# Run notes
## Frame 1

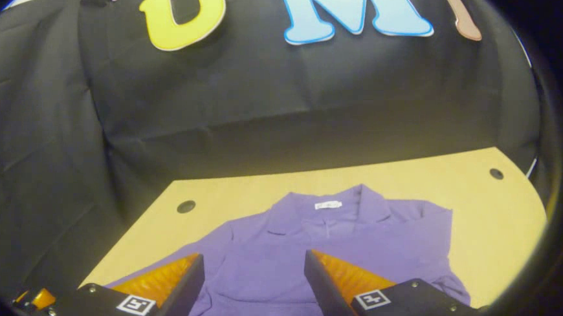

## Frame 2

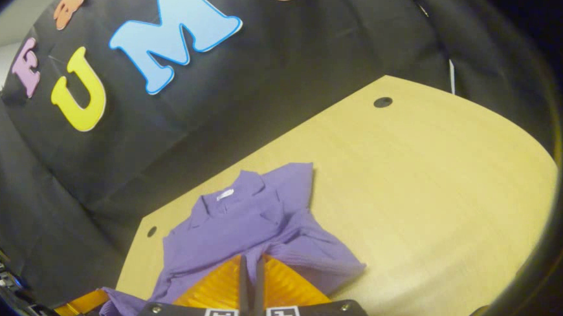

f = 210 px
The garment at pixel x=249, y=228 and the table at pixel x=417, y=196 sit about 29.2 cm from each other.
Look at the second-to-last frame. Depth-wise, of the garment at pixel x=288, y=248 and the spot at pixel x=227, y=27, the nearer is the garment at pixel x=288, y=248.
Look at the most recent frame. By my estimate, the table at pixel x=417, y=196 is 25.3 cm from the camera.
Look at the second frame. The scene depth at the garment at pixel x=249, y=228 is 35.6 cm.
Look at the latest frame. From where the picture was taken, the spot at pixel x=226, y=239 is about 35.6 cm away.
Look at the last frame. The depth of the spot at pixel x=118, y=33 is 36.5 cm.
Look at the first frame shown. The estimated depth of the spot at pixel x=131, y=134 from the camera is 61.8 cm.
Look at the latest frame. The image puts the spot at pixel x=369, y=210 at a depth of 28.4 cm.
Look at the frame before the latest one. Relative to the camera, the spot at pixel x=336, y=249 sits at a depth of 29.3 cm.
